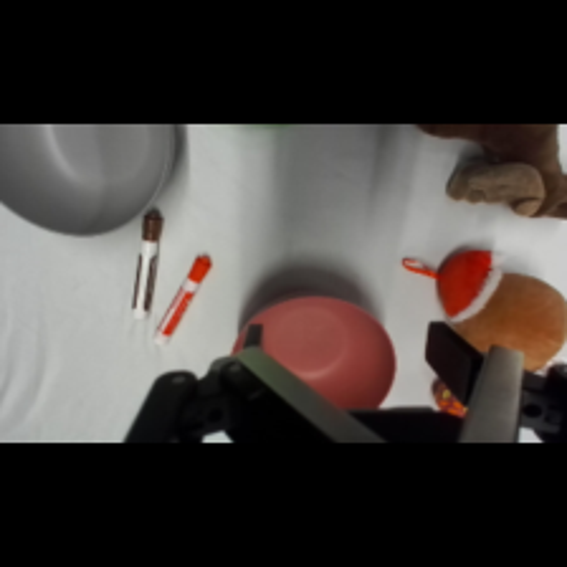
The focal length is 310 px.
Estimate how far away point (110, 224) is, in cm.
28.1
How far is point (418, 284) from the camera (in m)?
0.351
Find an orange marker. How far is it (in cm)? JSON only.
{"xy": [203, 264], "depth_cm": 33.3}
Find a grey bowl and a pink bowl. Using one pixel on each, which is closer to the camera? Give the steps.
Grey bowl: at (82, 180), depth ≈ 31.1 cm
Pink bowl: at (335, 348), depth ≈ 37.7 cm
Compare the depths: 31.1 < 37.7
Answer: grey bowl
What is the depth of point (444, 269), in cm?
33.3
